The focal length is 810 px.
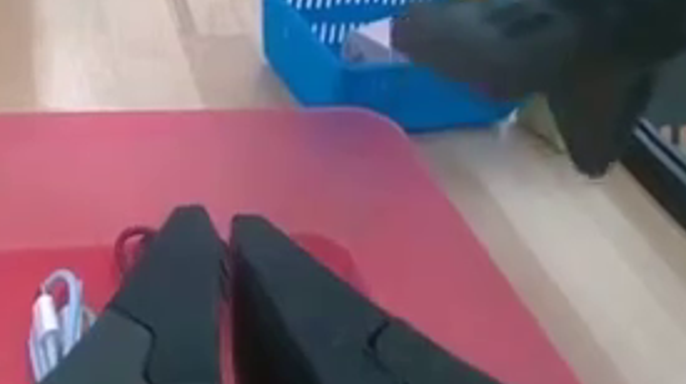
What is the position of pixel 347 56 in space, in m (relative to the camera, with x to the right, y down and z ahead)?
(0.002, -0.083, 0.499)

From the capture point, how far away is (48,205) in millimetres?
329

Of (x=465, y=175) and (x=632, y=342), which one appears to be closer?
(x=632, y=342)

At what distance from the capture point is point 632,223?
0.476m

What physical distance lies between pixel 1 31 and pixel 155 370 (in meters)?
0.457

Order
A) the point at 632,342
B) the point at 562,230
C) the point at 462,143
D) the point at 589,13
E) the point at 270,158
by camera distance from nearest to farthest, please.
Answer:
the point at 589,13 → the point at 270,158 → the point at 632,342 → the point at 562,230 → the point at 462,143

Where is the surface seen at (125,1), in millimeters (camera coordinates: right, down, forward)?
(-146, -129, 527)

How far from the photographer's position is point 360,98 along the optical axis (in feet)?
1.456

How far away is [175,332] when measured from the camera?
7.1 centimetres

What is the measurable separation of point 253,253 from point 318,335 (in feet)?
0.061

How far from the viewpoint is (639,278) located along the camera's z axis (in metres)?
0.441

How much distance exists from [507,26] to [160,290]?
22.2 centimetres

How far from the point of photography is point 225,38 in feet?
1.709

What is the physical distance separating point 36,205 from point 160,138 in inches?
2.37

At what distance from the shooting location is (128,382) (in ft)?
0.202

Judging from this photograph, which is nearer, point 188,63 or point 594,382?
point 594,382

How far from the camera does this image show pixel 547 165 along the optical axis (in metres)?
0.499

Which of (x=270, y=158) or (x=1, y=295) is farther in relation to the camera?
(x=270, y=158)

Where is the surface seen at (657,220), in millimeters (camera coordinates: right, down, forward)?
(165, 14, 484)

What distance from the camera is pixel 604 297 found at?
42.2 centimetres

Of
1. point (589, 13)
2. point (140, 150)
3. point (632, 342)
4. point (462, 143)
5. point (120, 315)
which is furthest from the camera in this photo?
point (462, 143)

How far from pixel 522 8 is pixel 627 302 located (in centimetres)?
19.1

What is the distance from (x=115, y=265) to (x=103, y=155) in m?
0.051
